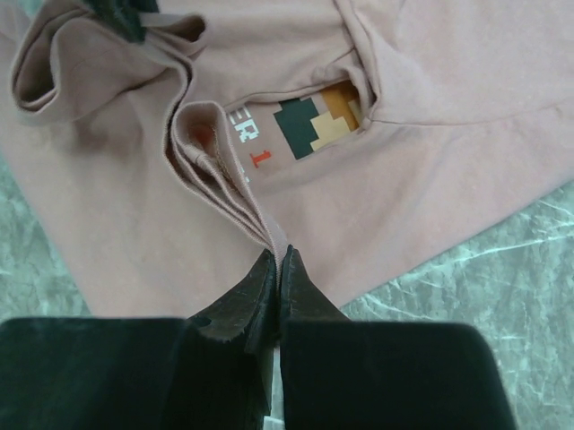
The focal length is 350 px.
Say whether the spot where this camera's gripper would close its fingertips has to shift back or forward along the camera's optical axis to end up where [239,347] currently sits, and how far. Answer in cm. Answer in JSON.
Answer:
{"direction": "back", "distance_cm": 10.4}

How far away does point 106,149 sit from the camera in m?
0.22

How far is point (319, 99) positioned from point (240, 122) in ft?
0.18

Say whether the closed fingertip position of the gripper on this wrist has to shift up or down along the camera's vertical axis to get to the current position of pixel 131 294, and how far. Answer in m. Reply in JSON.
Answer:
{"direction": "down", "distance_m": 0.035}

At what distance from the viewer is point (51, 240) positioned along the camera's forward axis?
226 mm

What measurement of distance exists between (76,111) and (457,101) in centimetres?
23.3

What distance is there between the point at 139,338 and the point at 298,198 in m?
0.21

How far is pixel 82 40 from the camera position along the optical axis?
14.5 cm

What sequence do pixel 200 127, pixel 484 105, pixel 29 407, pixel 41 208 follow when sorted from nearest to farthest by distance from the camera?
pixel 29 407 → pixel 200 127 → pixel 41 208 → pixel 484 105

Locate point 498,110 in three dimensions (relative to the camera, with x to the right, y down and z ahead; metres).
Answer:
(0.144, -0.072, 0.246)

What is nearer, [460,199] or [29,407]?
[29,407]

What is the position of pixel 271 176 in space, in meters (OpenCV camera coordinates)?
(-0.015, -0.024, 0.235)

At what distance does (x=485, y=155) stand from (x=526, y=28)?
9.5cm

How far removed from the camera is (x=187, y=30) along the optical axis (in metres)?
0.14

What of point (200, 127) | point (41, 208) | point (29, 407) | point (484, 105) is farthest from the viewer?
point (484, 105)

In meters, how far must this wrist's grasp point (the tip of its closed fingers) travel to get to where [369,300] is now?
0.12

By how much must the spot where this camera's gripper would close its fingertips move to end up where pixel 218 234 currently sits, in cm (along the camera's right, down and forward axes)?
(-4.4, -0.5, 8.3)

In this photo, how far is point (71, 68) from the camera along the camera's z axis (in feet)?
0.49

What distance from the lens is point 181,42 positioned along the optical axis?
14.3 cm

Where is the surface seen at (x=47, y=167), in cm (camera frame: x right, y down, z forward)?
(-15.8, -3.0, 22.5)

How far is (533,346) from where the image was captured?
25.2cm

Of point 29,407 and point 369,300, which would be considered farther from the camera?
point 369,300

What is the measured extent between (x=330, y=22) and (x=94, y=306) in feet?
0.80

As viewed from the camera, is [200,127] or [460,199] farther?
[460,199]

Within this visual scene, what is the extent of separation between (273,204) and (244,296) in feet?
0.48

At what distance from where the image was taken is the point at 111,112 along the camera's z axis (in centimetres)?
21.0

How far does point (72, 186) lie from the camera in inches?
8.91
